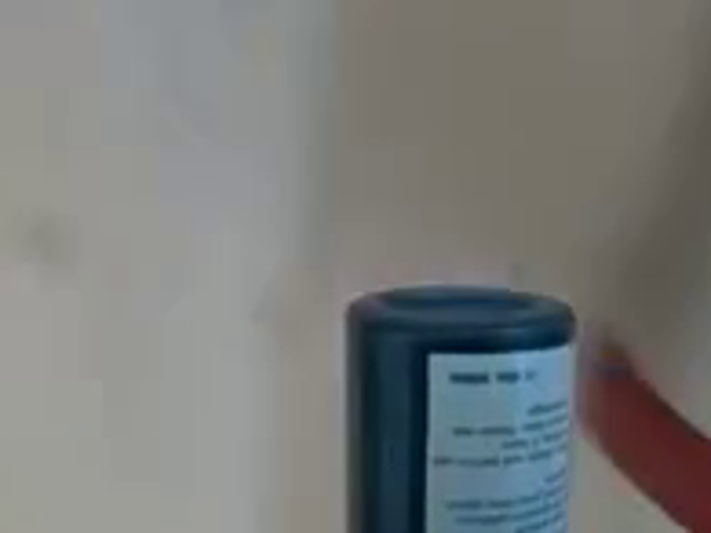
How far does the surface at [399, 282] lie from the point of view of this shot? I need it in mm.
241 mm.

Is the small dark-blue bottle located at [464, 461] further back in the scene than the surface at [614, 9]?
No.

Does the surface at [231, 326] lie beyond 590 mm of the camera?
No.

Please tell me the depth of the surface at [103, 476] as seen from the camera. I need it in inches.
10.0 in.

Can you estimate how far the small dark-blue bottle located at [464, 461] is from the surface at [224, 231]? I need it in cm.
15.9 cm.

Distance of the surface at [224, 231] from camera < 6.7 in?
No.

